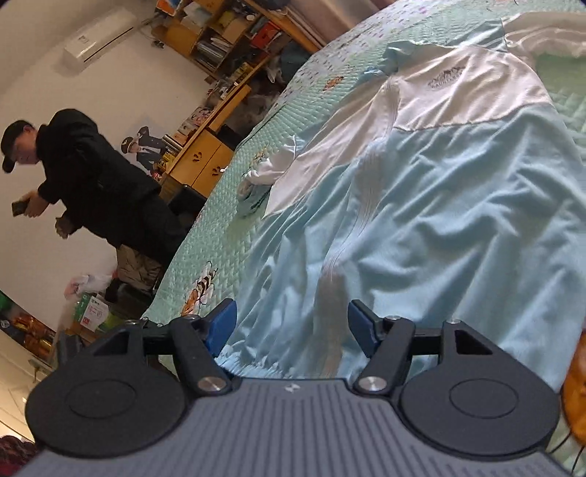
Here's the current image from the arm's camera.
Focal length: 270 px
[request] Need depth of pixel column 324, row 34 from the camera. Give it in m.
[reply] 1.86
[request] What's the depth of pixel column 480, row 38 in this frame, in m?
[reply] 0.28
[request] Work out how much farther pixel column 112, row 73 lies from the camera than pixel column 389, row 82 does. Give it in m.
[reply] 1.35
[request] Measure pixel column 341, row 15 to pixel column 112, row 73, straight line. Give it in m.
[reply] 2.05
